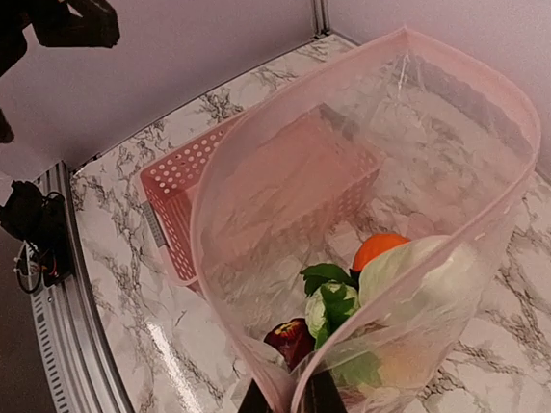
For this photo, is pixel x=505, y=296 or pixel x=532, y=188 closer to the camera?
Pixel x=505, y=296.
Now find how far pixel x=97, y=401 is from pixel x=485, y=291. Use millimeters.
544 millimetres.
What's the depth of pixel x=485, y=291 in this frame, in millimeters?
361 millimetres.
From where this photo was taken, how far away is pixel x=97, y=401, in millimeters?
362 millimetres.
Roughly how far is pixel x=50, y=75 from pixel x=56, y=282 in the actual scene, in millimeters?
400 millimetres.
